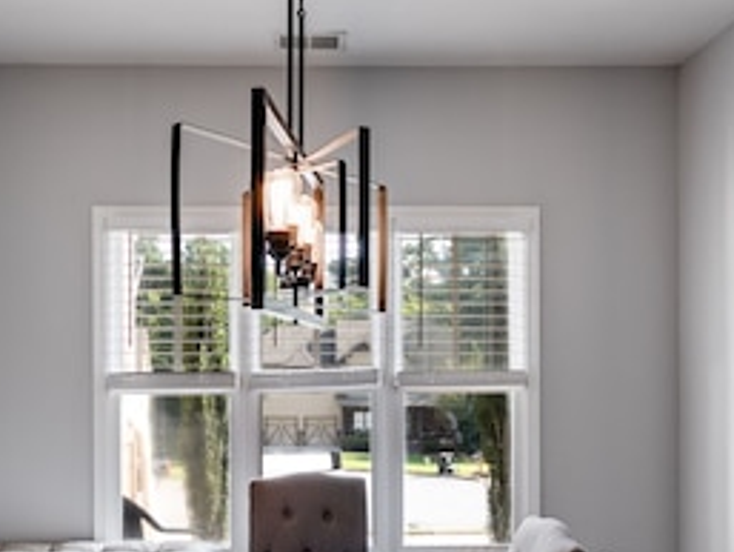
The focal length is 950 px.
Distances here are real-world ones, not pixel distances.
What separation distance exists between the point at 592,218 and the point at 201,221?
6.00ft

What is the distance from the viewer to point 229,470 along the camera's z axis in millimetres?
4383

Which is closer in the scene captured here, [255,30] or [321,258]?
[321,258]

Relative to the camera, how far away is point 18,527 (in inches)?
166

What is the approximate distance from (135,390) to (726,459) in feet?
8.56

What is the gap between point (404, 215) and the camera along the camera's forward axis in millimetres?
4486

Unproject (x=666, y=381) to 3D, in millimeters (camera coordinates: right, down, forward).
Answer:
(1404, 509, 4521)

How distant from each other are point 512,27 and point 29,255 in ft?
7.75

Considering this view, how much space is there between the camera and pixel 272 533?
3397 millimetres

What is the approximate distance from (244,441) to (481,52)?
2.06 metres

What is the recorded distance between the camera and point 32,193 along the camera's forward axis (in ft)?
14.4

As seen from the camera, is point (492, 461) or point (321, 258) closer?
point (321, 258)

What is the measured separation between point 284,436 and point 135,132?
1.57m

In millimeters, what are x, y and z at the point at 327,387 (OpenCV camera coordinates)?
(-194, 534, 4457)

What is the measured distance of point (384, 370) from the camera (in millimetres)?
4471

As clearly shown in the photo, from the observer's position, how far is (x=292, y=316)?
2123 millimetres

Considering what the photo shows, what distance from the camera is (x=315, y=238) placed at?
7.18ft

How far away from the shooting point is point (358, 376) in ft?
14.6

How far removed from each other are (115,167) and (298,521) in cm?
196

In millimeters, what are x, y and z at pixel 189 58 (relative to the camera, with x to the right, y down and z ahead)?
(-807, -967, 4378)

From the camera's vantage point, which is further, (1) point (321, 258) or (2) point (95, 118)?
(2) point (95, 118)
